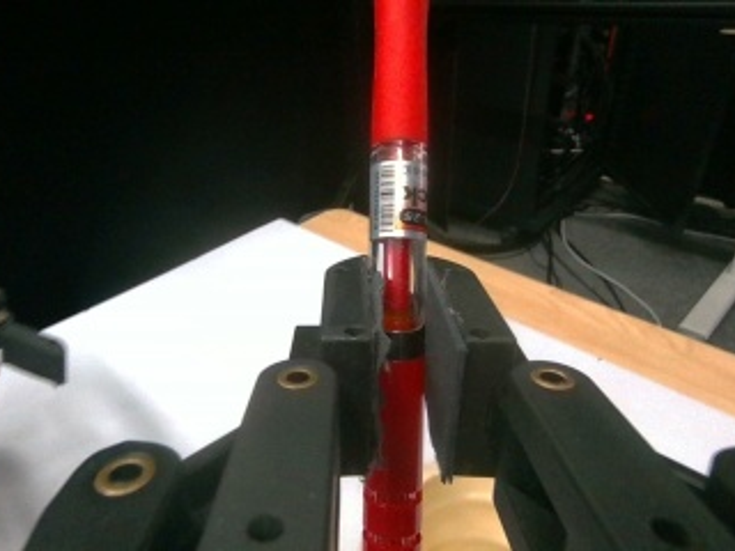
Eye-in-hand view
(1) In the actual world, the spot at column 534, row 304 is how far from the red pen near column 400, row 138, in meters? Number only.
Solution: 0.434
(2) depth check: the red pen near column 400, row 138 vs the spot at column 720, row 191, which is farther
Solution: spot at column 720, row 191
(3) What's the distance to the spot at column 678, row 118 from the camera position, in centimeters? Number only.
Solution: 152.9
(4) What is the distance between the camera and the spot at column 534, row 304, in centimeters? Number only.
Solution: 49.2
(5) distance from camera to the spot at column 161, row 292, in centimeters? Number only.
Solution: 49.8
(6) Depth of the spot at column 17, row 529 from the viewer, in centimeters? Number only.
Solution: 29.4
